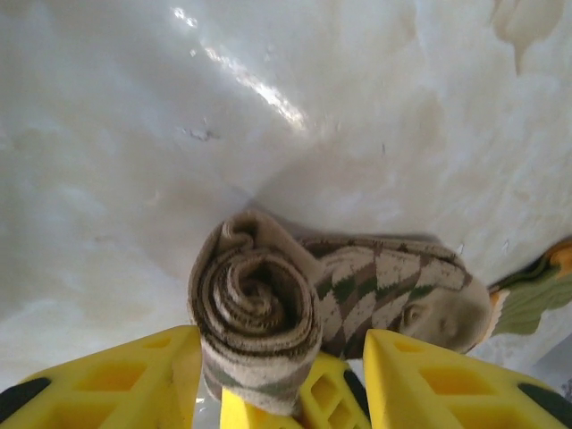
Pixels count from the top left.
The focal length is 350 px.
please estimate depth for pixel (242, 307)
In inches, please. 4.0
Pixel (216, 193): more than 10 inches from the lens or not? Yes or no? no
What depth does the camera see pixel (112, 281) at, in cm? 12.0
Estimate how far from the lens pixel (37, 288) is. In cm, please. 11.0
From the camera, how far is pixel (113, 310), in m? 0.128
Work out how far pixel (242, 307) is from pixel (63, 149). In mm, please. 63
